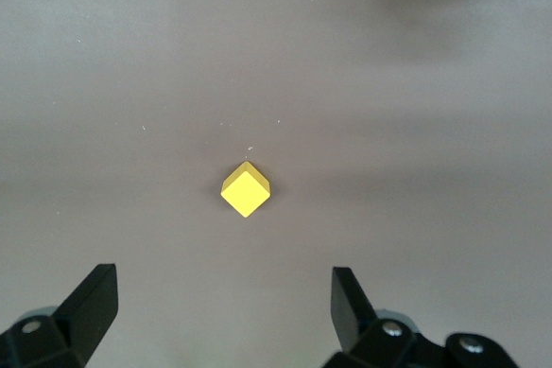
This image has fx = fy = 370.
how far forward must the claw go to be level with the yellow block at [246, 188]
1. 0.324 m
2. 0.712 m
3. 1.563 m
1. 0.324 m

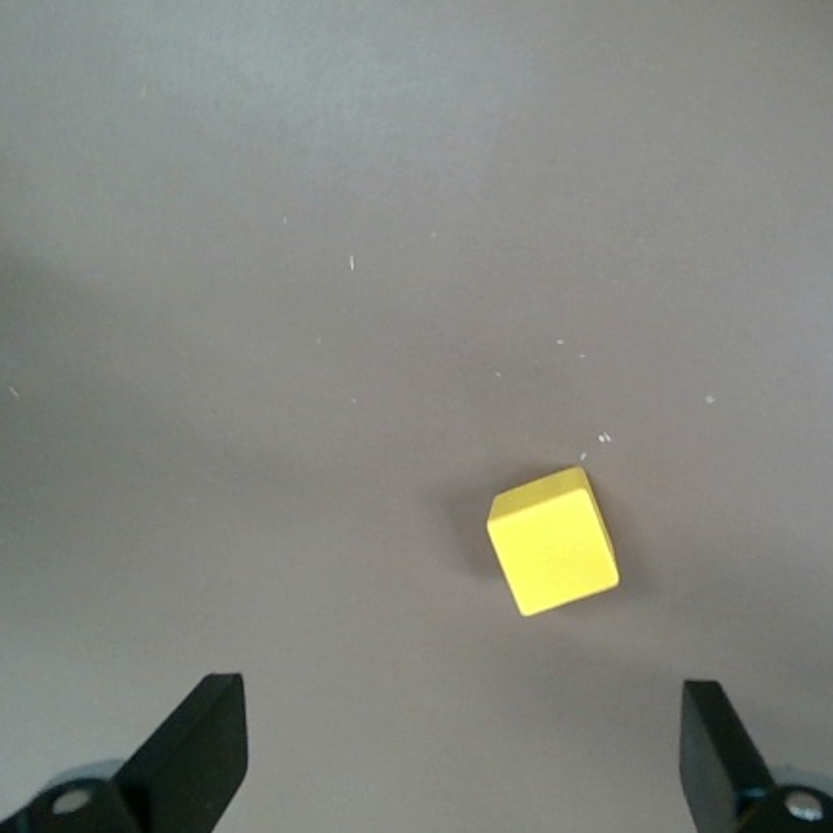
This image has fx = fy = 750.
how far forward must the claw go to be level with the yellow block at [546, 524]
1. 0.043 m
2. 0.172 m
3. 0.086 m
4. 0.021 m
2. 0.172 m

